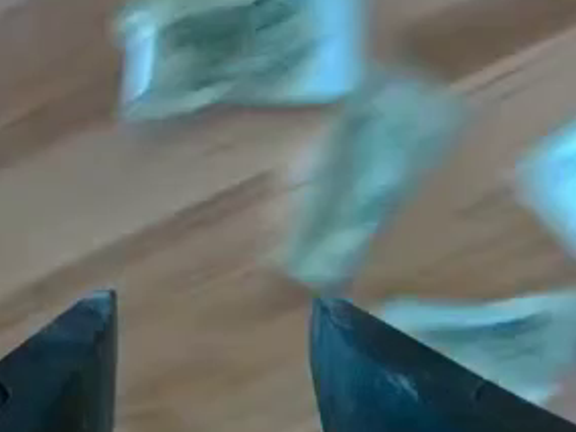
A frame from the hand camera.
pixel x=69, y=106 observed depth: 164 mm
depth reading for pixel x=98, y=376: 86 mm
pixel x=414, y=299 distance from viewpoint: 206 mm
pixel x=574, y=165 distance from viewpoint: 198 mm
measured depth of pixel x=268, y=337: 200 mm
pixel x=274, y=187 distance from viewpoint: 184 mm
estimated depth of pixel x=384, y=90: 181 mm
